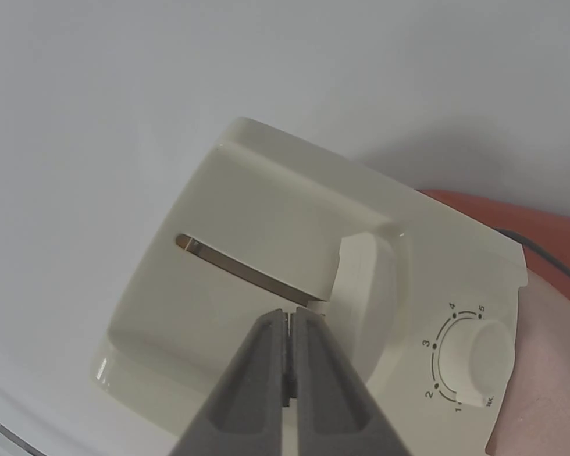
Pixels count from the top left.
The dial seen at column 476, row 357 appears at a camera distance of 9.5 centimetres.
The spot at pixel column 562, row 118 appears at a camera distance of 21.6 centimetres.
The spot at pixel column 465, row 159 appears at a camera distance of 25.2 centimetres.
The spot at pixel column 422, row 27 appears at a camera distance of 19.6 centimetres.
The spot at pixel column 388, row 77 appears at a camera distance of 22.2 centimetres.
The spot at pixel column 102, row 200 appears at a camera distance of 31.6 centimetres.
